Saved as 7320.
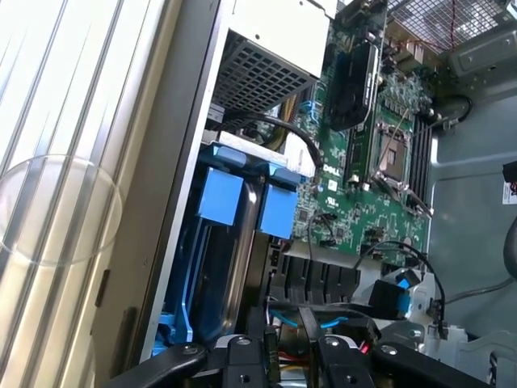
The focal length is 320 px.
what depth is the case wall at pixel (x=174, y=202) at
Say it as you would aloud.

Fourteen centimetres

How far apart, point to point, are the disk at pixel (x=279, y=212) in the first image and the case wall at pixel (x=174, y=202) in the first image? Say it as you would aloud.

Six centimetres

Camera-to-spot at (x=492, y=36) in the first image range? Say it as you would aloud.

Forty centimetres

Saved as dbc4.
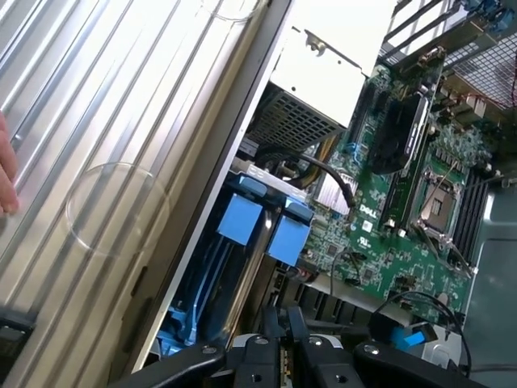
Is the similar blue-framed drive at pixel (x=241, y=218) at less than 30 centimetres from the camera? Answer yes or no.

Yes

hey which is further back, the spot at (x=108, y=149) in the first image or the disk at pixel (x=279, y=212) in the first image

The spot at (x=108, y=149) in the first image

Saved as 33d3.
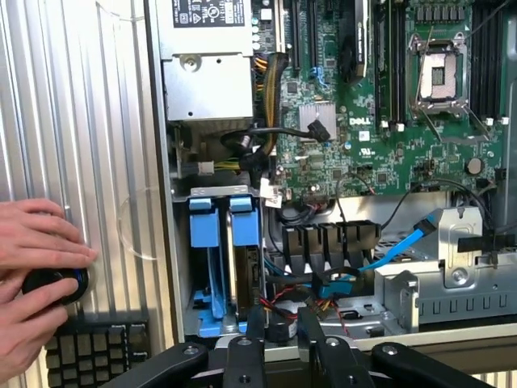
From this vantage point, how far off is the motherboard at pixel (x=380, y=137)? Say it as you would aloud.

Thirty-nine centimetres

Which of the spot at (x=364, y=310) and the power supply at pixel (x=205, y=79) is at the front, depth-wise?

The power supply at pixel (x=205, y=79)

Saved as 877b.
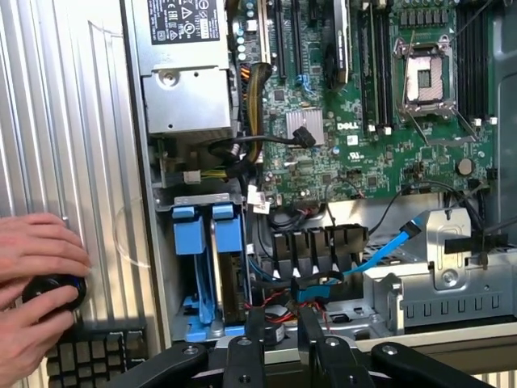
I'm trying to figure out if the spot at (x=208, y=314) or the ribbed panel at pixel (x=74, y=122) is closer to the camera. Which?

The spot at (x=208, y=314)

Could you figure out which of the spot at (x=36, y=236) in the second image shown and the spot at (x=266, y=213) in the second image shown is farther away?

The spot at (x=36, y=236) in the second image shown

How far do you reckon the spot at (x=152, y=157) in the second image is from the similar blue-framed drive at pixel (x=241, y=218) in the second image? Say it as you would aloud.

Eighteen centimetres

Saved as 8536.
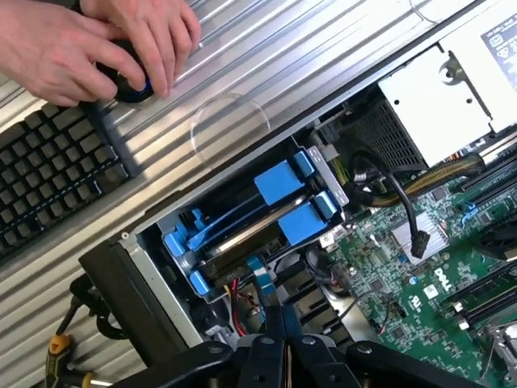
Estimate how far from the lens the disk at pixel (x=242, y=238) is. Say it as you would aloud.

Twenty-two centimetres

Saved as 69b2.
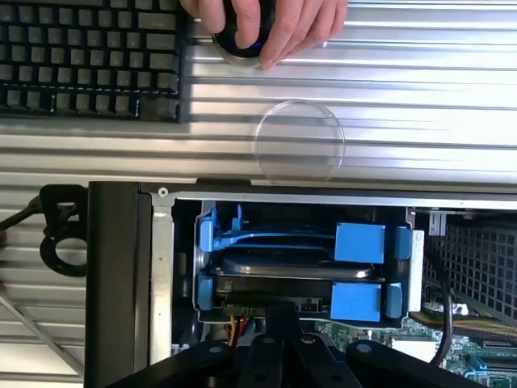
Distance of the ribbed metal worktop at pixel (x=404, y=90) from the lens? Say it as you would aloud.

Thirty-three centimetres

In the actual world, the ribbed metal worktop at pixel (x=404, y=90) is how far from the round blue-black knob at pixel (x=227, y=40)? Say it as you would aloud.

Nineteen centimetres

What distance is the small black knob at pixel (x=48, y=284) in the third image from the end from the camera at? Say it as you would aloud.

Thirty-six centimetres

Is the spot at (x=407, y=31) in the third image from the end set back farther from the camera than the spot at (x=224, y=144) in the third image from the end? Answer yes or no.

Yes

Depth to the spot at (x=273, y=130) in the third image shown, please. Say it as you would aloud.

Thirty centimetres

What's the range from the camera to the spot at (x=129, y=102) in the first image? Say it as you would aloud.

Thirty centimetres

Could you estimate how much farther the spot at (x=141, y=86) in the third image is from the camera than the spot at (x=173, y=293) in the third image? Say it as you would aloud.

Fifteen centimetres

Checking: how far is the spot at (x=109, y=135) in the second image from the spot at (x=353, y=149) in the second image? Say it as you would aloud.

Twenty-seven centimetres

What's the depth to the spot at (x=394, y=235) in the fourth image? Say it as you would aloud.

Forty-two centimetres

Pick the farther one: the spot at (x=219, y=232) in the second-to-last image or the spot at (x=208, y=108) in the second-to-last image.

The spot at (x=208, y=108) in the second-to-last image

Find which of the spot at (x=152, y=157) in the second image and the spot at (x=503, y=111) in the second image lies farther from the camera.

The spot at (x=503, y=111) in the second image

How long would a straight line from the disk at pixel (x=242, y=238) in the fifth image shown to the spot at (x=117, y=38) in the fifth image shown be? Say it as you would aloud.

Twenty-five centimetres

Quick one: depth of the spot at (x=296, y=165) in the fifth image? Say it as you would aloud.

Twenty-one centimetres

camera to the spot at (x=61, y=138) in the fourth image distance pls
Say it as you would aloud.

Forty centimetres

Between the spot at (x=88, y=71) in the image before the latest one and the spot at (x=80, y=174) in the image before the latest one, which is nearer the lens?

The spot at (x=88, y=71) in the image before the latest one

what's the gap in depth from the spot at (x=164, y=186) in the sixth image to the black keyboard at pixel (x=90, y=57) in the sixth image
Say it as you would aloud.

Fourteen centimetres

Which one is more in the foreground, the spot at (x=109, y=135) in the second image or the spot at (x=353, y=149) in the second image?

The spot at (x=109, y=135) in the second image

